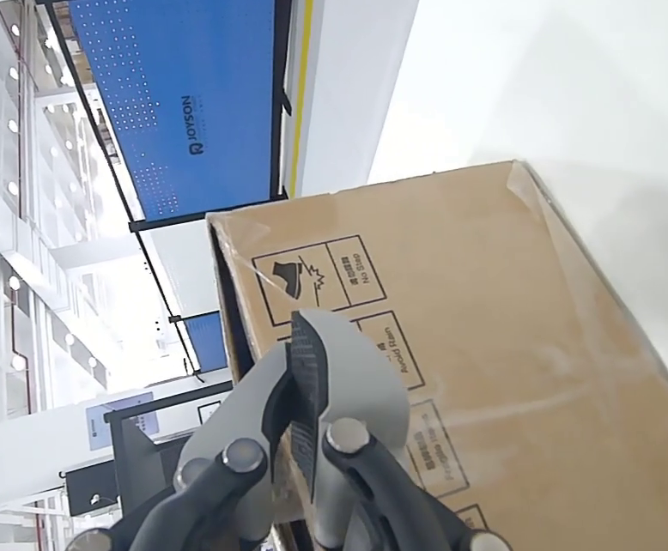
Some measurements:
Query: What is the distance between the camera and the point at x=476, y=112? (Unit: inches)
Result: 10.0 in
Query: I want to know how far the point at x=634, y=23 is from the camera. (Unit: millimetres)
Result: 161 mm
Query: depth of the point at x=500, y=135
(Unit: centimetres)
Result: 24.1 cm
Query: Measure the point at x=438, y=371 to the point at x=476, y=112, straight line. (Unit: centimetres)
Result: 17.7 cm
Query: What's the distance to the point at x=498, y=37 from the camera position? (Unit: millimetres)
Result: 225 mm
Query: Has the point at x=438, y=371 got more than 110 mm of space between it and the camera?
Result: yes
